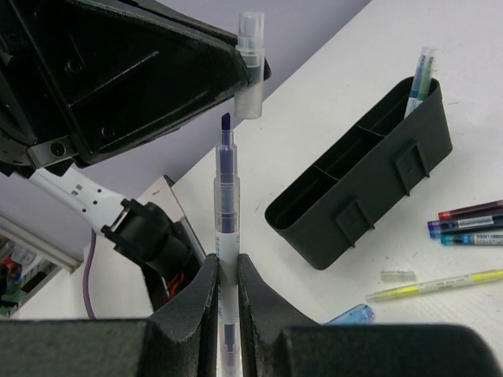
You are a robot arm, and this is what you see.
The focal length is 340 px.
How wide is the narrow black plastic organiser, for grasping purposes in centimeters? approximately 10.5 cm
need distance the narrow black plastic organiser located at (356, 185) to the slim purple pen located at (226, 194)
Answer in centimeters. approximately 28.4 cm
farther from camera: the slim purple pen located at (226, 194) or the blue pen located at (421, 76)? the blue pen
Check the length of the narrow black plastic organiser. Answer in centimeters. approximately 22.6 cm
